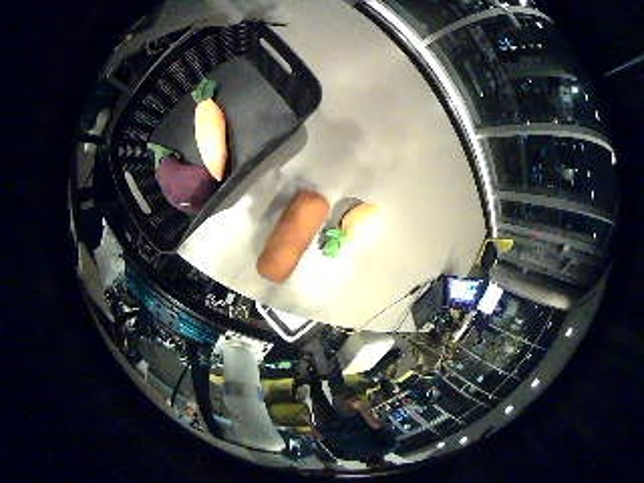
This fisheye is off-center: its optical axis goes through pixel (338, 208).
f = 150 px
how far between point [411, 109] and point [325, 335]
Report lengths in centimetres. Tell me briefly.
The estimated distance from point [325, 335] to point [411, 109] is 189.8 centimetres.

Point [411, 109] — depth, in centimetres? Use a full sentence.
Seen from the camera, point [411, 109] lies at a depth of 43.4 centimetres.

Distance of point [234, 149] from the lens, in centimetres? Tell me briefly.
The distance between the lens and point [234, 149] is 26.3 centimetres.

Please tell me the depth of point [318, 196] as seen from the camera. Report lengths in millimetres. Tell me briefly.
Point [318, 196] is at a depth of 298 millimetres.

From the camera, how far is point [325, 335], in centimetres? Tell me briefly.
The camera is separated from point [325, 335] by 121.7 centimetres.

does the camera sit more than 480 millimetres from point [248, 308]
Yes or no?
Yes

